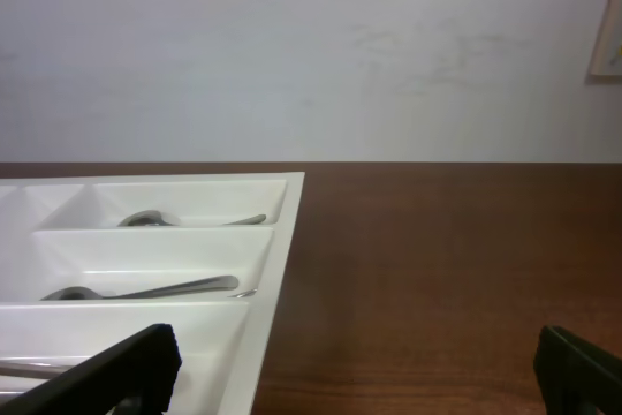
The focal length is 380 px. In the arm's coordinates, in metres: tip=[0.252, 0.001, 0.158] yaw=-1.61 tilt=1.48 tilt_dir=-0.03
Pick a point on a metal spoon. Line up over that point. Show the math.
Metal spoon: pixel (224, 283)
Spot straight below the gripper: below the picture
Error right in the picture ≈ -0.128 m
Error up in the picture ≈ 0.212 m
Picture right, in the arm's axes = (cos(yaw), sin(yaw)) = (cos(-1.61), sin(-1.61)) = (-0.039, -0.999)
Picture up, in the arm's axes = (-sin(yaw), cos(yaw)) = (0.999, -0.039)
Move = error right × picture right + error up × picture up = -0.128 × (-0.039, -0.999) + 0.212 × (0.999, -0.039) = (0.217, 0.120) m
New position = tip + move = (0.252, 0.001) + (0.217, 0.120) = (0.469, 0.121) m
Length of the move = √(0.217² + 0.120²) = 0.248 m
Lined up to begin with (within 0.02 m)? 0.248 ≥ 0.02, so no
